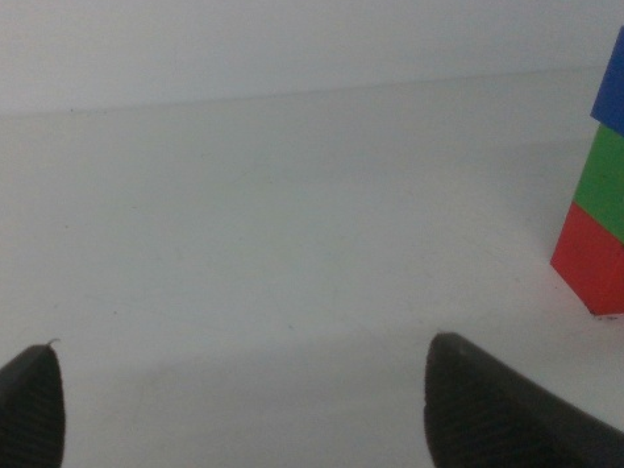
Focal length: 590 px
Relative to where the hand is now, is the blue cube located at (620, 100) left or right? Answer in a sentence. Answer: The blue cube located at (620, 100) lies to the gripper's right.
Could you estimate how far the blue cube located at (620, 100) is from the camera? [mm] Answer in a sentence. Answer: From the viewpoint of this photo, the blue cube located at (620, 100) is 304mm away.
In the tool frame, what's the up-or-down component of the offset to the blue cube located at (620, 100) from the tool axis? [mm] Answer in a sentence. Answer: The gripper's vertical error to the blue cube located at (620, 100), expressed in its own frame, is 20mm up.
